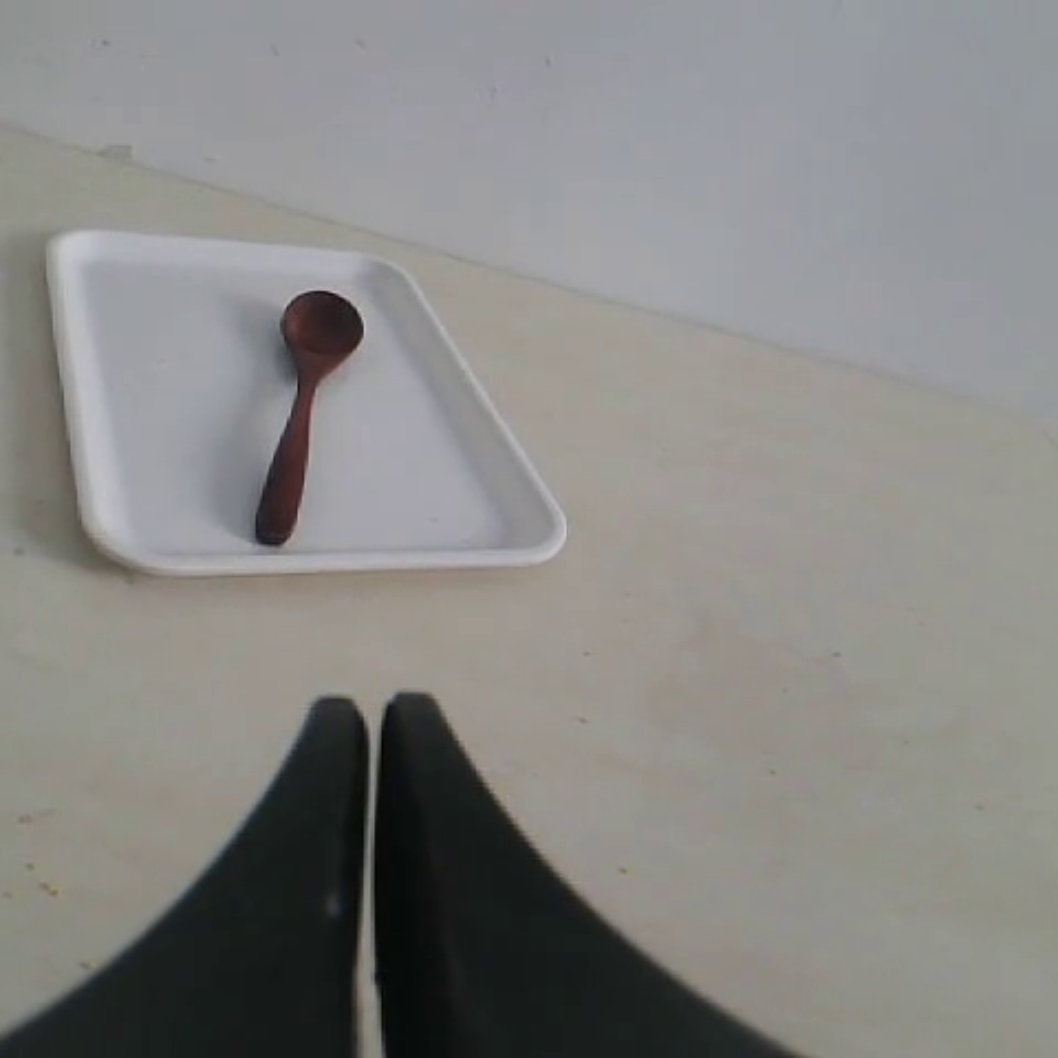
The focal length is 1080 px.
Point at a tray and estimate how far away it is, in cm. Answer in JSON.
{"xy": [175, 362], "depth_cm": 49.6}
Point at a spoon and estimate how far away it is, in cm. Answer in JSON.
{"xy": [322, 329], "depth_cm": 51.8}
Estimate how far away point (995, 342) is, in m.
0.64
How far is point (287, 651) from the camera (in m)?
0.37
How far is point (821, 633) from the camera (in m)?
0.45
